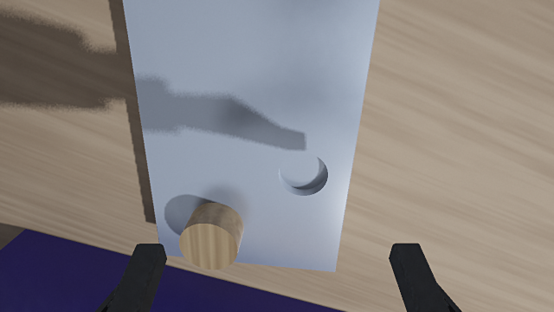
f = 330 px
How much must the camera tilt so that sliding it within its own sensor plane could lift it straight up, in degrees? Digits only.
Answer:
63
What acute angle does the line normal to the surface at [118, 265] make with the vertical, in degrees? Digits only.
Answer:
90
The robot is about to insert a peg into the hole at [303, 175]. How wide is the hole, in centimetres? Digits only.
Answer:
2.6
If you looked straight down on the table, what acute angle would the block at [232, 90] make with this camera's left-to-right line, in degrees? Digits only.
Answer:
88
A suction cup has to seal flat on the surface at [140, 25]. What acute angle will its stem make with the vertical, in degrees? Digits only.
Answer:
0
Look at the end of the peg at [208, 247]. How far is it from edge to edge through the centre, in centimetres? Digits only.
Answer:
3.2
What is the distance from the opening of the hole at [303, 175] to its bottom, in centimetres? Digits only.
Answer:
0.6
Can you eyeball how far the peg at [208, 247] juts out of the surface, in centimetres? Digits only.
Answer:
1.9
